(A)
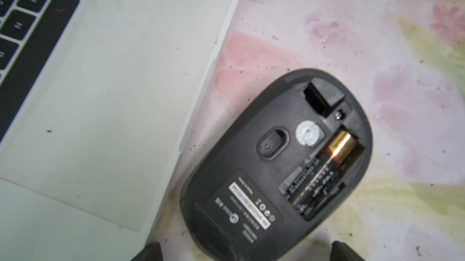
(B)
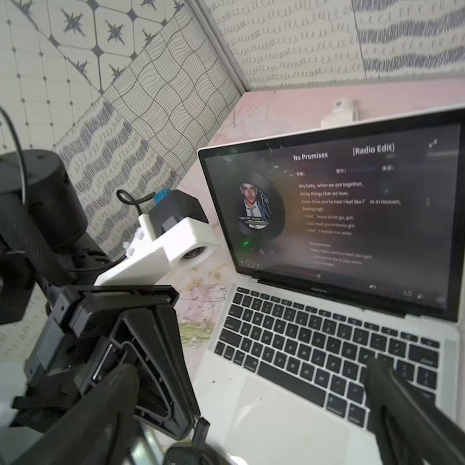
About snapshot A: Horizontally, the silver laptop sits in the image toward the left.
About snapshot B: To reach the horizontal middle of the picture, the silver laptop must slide left.
